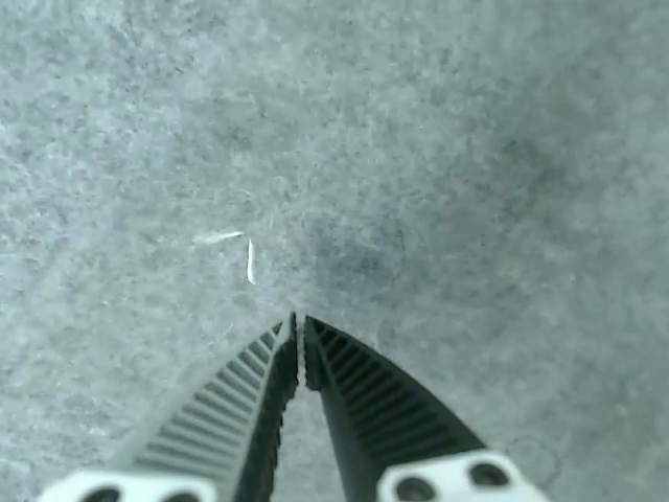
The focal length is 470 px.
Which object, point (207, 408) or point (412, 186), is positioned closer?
point (207, 408)

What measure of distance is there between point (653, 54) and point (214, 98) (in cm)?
10.9

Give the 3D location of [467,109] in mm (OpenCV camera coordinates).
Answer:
(34, -36, 120)

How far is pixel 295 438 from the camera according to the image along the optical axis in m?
0.149

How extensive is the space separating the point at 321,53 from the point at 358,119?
1.8cm

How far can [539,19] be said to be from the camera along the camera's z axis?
11.4cm

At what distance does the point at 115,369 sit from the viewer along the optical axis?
0.141 meters

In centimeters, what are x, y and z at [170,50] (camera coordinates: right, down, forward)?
(-4.0, -4.9, 11.6)

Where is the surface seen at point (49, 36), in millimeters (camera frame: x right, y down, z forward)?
(-69, -53, 115)

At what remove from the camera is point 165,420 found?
0.290 ft

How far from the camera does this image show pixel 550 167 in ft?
0.407

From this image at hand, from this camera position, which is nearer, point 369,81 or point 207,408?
point 207,408

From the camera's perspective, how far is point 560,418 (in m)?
0.146

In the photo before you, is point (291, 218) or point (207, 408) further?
point (291, 218)

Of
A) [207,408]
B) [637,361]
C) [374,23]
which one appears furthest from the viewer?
[637,361]

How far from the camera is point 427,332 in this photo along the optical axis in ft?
0.452

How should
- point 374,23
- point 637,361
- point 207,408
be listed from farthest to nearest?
point 637,361
point 374,23
point 207,408

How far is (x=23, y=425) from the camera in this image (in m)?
0.146

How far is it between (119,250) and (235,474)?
0.079 metres

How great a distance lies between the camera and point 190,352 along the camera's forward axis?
0.457ft

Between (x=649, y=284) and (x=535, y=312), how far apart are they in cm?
3.2

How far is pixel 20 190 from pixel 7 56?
1.32 inches

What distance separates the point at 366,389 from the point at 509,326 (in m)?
0.060
